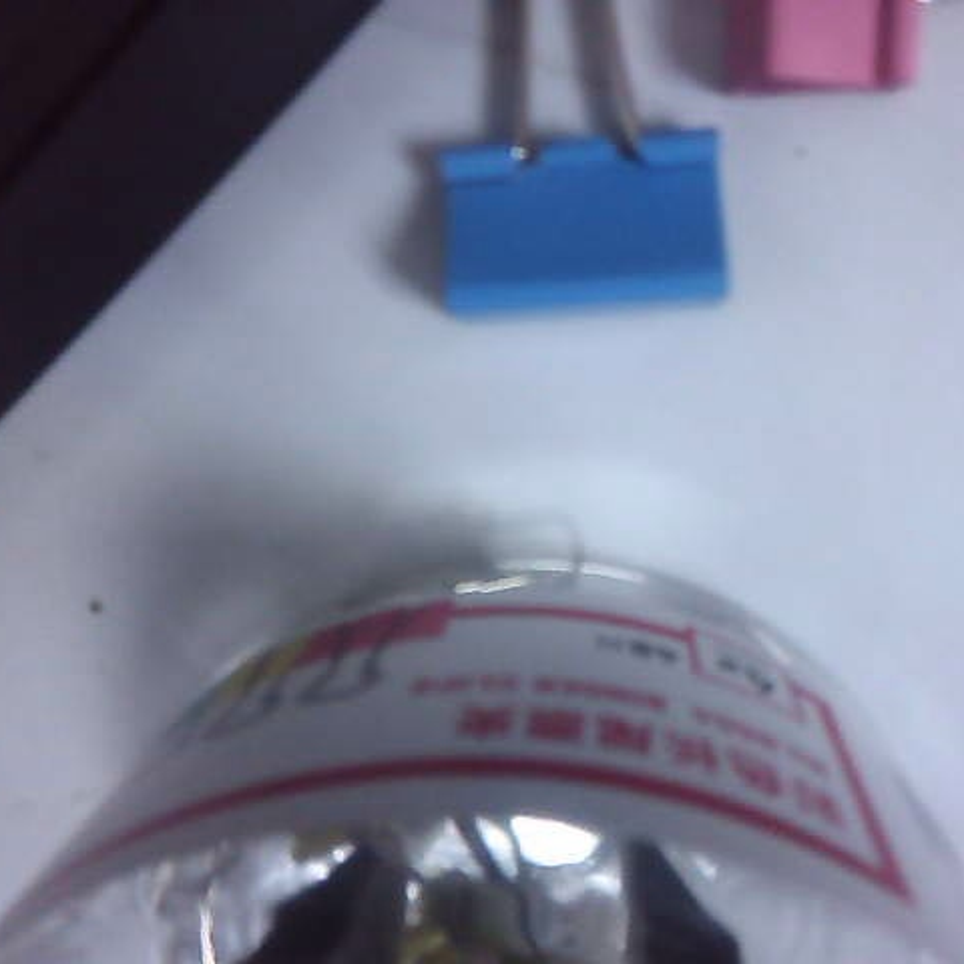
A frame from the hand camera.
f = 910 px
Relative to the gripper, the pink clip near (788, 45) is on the right.
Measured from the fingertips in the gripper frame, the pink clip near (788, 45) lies 2.4 cm right, 7.4 cm up and 1.6 cm forward.
